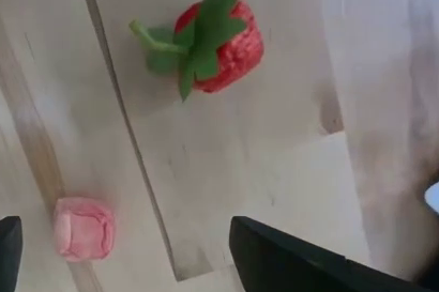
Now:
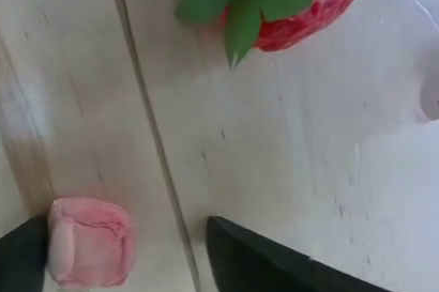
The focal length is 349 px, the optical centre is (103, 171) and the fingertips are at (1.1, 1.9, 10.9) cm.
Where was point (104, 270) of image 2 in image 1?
[91, 246]
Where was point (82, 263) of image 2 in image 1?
[76, 241]
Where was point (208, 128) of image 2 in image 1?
[173, 145]
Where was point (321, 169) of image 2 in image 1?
[255, 172]
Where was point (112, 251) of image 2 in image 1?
[97, 233]
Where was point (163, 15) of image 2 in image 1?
[138, 65]
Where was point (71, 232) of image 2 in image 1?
[68, 220]
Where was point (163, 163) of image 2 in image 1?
[142, 169]
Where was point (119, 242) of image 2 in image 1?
[101, 226]
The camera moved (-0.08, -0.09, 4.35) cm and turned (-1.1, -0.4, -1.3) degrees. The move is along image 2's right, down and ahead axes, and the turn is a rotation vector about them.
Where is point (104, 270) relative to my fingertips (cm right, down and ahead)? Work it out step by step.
Same point in image 1: (91, 246)
Lens distortion: small
With the camera's turn undone = (91, 246) rotated by (1.1, 0.4, 1.3) degrees = (92, 239)
Shift in y = 239 - 270 = -31 px
Pixels from centre = 239 - 171 = 68 px
Depth = (focal length · move down - pixels from centre · move ahead) / shift = (349 · (-0.09) - 68 · 4.35) / (-31) = (-31.41 - 295.8) / (-31) = -327.21 / (-31) = 10.6 cm
Right of the camera = (x - centre x) · depth / focal length = (104 - 103) · 10.6 / 349 = 0.0 cm
Down from the camera = (y - centre y) · depth / focal length = (270 - 171) · 10.6 / 349 = 3.0 cm
From the fingertips = (right, down, depth) - fingertips = (0.0, 3.0, 10.6) - (1.1, 1.9, 10.9) = (-1.1, 1.1, -0.3) cm
Is that point where the fingertips would close? yes
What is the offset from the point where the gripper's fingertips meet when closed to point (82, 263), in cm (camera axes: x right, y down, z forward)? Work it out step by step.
Same point in image 1: (76, 241)
Lens distortion: small
With the camera's turn undone = (76, 241) rotated by (1.1, 0.4, 1.3) degrees = (77, 233)
Shift in y = 233 - 263 = -30 px
Pixels from centre = 233 - 171 = 62 px
Depth = (focal length · move down - pixels from centre · move ahead) / shift = (349 · (-0.09) - 62 · 4.35) / (-30) = (-31.41 - 269.7) / (-30) = -301.11 / (-30) = 10.0 cm
Right of the camera = (x - centre x) · depth / focal length = (82 - 103) · 10.0 / 349 = -0.6 cm
Down from the camera = (y - centre y) · depth / focal length = (263 - 171) · 10.0 / 349 = 2.6 cm
From the fingertips = (right, down, depth) - fingertips = (-0.6, 2.6, 10.0) - (1.1, 1.9, 10.9) = (-1.7, 0.7, -0.9) cm
Is that point where the fingertips would close? yes
